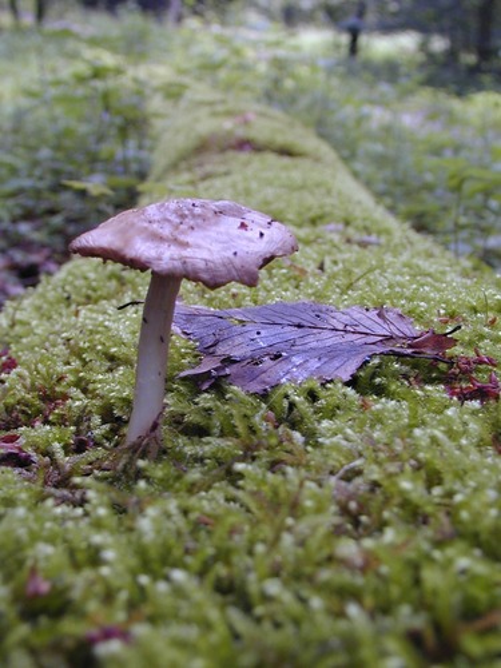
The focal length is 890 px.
For my depth test, please say which of the mushroom stem at <152, 360> and the mushroom is the farther object.
=> The mushroom stem
I'd like to know the width of the mushroom stem at <152, 360>.
=> About 10 millimetres
Report the longest visible dimension of the mushroom stem at <152, 360>.
=> About 55 millimetres
Please estimate the real-world length of the mushroom, taking its longest visible dimension.
=> About 79 millimetres
